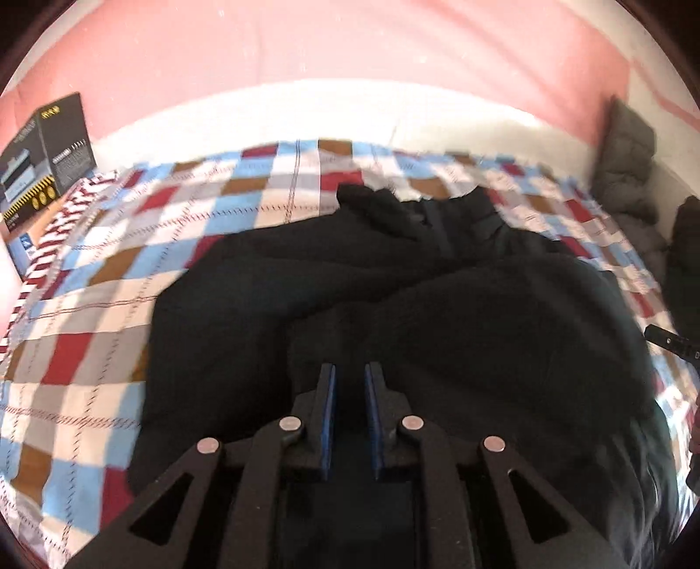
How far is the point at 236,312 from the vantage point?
177mm

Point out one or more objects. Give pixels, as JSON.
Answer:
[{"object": "dark box", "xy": [48, 153]}, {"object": "bed", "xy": [88, 272]}, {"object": "black garment", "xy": [350, 285]}]

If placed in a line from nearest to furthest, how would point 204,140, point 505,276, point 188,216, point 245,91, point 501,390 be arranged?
point 501,390 → point 505,276 → point 188,216 → point 245,91 → point 204,140

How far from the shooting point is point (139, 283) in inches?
9.73

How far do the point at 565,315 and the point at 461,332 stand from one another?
9.4 cm

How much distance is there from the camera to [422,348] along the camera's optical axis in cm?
14.2

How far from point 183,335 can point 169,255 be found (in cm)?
17.3

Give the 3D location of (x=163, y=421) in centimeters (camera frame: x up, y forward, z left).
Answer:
(-7.9, 13.2, 12.0)

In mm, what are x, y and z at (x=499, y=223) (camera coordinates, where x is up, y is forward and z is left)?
(90, 268, -179)

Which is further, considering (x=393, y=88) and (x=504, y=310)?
(x=393, y=88)

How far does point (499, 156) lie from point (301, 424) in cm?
75.5

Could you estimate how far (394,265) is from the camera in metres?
0.22

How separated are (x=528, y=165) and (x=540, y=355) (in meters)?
0.69

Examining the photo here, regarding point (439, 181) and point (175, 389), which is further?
point (439, 181)

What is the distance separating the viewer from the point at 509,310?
14.7 centimetres

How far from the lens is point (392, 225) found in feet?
0.82

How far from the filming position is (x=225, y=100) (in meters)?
0.41

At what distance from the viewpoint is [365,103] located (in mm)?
455
